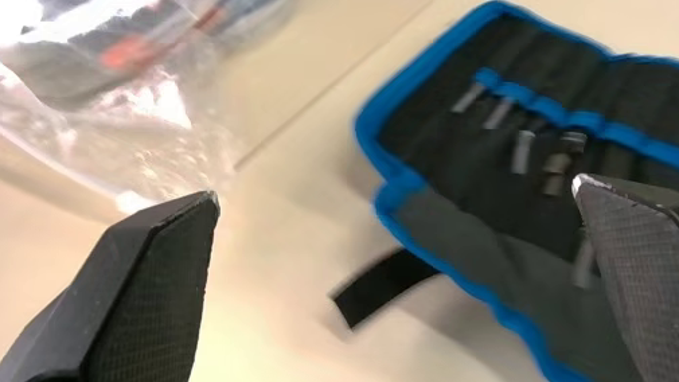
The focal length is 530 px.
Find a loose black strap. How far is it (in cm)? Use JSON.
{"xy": [379, 285], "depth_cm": 17.9}
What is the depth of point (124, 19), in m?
0.244
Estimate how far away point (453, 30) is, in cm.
29.2
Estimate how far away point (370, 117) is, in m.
0.239
